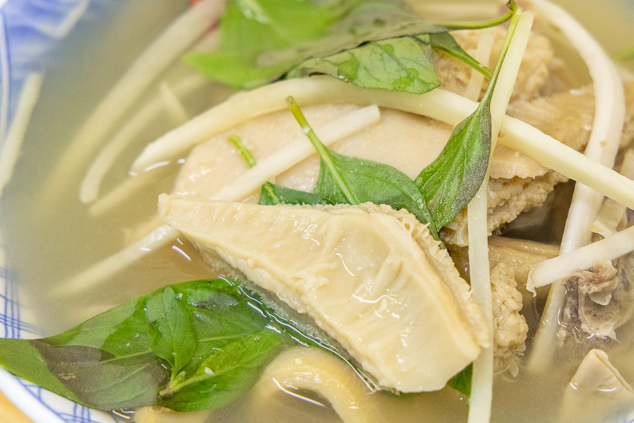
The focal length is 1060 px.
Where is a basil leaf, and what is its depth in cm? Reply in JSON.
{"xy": [143, 347], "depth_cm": 17.6}
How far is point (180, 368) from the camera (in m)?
0.175
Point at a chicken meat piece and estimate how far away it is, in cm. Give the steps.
Location: (348, 281)
Endpoints: (163, 194), (487, 344)
Apparent size = sqrt((487 - 163)^2 + (344 - 194)^2) = 357 px
True size ≈ 5.9 cm
Depth = focal length * true size / apparent size = 1060 * 5.9 / 357 = 17.5 cm
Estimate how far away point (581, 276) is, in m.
0.185
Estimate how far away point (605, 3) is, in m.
0.245
